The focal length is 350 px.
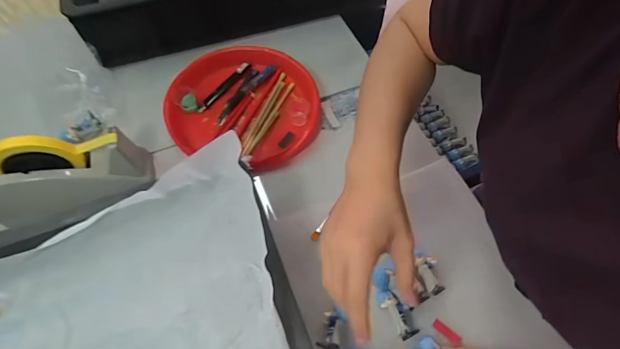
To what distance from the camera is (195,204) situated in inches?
16.17

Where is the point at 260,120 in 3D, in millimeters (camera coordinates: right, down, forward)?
(-86, -93, 609)

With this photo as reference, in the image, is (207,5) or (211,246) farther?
(207,5)

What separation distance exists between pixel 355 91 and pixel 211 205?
0.367 metres

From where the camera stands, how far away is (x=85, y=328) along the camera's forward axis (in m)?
0.382

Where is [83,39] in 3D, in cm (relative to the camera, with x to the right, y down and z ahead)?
(-39.0, -23.3, 60.8)

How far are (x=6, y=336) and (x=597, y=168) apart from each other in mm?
577

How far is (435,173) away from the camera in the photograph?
0.559 meters

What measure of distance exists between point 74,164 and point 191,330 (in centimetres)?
30.1

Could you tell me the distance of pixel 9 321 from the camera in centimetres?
40.1

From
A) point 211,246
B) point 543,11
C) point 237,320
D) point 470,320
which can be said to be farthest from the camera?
point 470,320

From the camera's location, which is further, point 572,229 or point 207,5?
point 207,5

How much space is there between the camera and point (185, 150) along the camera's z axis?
0.553 m

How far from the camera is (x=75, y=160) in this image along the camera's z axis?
1.584 ft

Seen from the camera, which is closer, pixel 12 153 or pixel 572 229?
pixel 572 229

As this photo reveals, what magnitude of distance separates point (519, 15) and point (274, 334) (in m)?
0.318

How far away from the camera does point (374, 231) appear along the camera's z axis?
287 mm

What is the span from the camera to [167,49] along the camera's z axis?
694 millimetres

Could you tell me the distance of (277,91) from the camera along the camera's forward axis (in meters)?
0.644

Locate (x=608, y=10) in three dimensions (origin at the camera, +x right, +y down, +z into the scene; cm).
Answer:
(16.7, -9.2, 19.7)

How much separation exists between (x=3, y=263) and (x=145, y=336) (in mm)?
208

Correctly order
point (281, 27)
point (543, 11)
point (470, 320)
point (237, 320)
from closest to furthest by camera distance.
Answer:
point (543, 11) < point (237, 320) < point (470, 320) < point (281, 27)

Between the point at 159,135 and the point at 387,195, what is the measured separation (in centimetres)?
49.5
